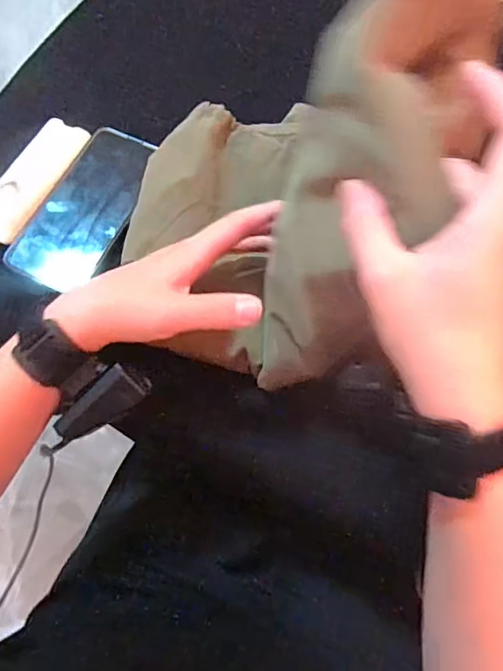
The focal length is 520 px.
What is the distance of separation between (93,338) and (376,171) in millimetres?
200

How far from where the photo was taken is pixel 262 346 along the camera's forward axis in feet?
1.259

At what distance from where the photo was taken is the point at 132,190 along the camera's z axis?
0.460 meters

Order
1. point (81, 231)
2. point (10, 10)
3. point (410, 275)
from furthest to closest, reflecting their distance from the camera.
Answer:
point (10, 10)
point (81, 231)
point (410, 275)

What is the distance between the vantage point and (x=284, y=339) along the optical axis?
36.8 centimetres

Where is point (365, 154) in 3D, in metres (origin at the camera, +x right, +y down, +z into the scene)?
(0.057, -0.091, 0.257)

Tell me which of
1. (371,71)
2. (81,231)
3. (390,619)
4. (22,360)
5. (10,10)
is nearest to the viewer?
(371,71)

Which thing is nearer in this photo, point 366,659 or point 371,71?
point 371,71

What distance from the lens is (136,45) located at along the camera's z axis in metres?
0.584

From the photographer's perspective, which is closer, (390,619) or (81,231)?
(390,619)

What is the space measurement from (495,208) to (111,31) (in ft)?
1.712

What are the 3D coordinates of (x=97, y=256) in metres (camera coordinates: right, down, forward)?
(-0.134, -0.070, 0.443)

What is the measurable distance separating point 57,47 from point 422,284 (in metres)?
0.508

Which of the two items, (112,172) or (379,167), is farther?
(112,172)

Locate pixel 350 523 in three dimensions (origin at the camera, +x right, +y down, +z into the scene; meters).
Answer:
(0.075, 0.141, 0.404)

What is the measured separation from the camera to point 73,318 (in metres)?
0.332

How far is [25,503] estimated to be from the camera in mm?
790

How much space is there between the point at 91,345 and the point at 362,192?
19.7cm

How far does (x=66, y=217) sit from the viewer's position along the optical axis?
45.1 centimetres

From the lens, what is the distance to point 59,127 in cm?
47.7

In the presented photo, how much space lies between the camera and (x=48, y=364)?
0.343 metres

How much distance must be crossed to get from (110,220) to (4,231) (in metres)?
0.089

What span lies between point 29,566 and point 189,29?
807mm
